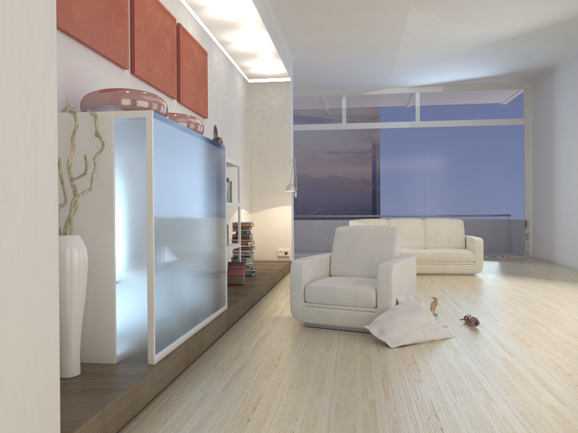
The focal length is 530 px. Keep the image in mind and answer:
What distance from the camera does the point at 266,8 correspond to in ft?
21.2

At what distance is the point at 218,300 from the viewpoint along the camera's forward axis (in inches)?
168

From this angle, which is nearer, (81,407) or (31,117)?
(31,117)

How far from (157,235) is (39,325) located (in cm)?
119

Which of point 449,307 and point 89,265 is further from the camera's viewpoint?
point 449,307

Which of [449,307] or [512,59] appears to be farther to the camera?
[512,59]

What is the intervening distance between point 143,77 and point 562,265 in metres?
7.97

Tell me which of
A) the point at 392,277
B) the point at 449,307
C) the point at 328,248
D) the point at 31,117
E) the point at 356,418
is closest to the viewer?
the point at 31,117

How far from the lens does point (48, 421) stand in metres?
1.85

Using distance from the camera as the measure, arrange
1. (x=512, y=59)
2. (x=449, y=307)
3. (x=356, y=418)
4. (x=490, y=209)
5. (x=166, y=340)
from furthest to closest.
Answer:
(x=490, y=209)
(x=512, y=59)
(x=449, y=307)
(x=166, y=340)
(x=356, y=418)

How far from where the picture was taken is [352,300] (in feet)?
14.2

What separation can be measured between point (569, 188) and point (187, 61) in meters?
6.80

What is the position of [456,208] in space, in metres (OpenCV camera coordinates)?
(3.50, -0.17, 11.08)

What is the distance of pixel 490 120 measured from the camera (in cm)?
1095

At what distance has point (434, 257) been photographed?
8052 millimetres

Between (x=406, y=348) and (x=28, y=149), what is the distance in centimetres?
296

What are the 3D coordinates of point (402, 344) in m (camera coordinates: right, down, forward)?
(0.83, 0.94, 3.89)

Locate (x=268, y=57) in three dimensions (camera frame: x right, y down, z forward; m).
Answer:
(-0.29, -2.32, 7.69)

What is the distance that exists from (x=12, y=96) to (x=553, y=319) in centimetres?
471

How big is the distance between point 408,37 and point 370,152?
10415 millimetres

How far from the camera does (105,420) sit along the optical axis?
2.27 m

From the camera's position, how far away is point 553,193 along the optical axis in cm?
965

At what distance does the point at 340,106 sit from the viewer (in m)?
12.7
